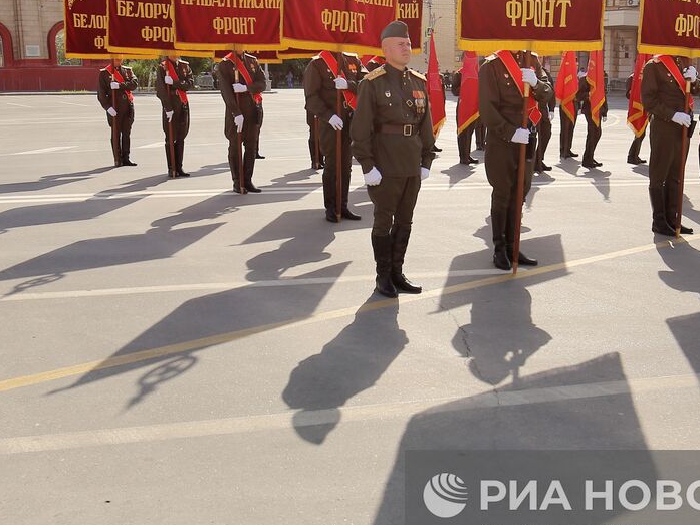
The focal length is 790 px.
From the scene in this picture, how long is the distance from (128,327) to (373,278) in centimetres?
214

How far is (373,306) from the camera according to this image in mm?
6039

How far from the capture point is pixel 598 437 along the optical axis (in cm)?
382

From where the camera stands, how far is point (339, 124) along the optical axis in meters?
8.63

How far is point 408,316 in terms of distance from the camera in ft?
19.0

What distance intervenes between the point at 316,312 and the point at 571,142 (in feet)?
40.6

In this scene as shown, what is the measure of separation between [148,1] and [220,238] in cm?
718

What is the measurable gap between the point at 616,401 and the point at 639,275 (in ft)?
9.23

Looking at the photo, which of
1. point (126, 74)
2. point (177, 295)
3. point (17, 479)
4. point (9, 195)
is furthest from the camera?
point (126, 74)

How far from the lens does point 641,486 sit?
11.1ft

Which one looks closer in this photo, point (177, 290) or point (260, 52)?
point (177, 290)

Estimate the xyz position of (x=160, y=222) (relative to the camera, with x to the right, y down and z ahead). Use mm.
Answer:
(-2179, -480, 9254)

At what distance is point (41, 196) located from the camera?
36.4ft

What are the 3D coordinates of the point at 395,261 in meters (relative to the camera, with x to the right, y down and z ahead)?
(0.38, -0.01, 6.41)

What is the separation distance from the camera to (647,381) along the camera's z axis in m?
4.46

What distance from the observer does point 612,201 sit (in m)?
10.3

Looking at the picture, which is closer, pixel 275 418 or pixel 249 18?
pixel 275 418

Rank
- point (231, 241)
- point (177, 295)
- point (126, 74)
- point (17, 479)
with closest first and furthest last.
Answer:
point (17, 479) → point (177, 295) → point (231, 241) → point (126, 74)

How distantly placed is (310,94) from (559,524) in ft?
24.3

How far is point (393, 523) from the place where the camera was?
3206mm

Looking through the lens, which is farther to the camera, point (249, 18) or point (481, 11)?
point (249, 18)

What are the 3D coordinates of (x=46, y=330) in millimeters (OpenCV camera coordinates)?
(-2052, 451, 5564)

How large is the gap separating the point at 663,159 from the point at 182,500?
658 cm
